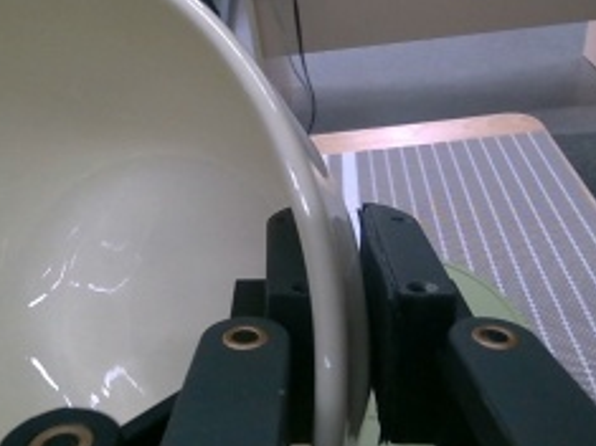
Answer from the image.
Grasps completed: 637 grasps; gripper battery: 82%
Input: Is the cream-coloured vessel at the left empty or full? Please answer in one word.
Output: Empty
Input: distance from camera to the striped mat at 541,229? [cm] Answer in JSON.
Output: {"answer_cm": 35.0}
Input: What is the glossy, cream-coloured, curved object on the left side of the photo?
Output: A bowl
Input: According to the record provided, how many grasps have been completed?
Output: 637 grasps
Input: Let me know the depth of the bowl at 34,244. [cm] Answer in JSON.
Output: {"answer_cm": 17.9}
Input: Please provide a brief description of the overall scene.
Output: A dark gripper holds the rim of a glossy, cream-coloured bowl between its fingers. Beneath it are a pale green, rounded object and a grey surface with white stripes and a light wooden edge. A floor and a dark cable are visible in the background.
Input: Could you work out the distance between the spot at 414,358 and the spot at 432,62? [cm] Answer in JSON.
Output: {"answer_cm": 233.7}
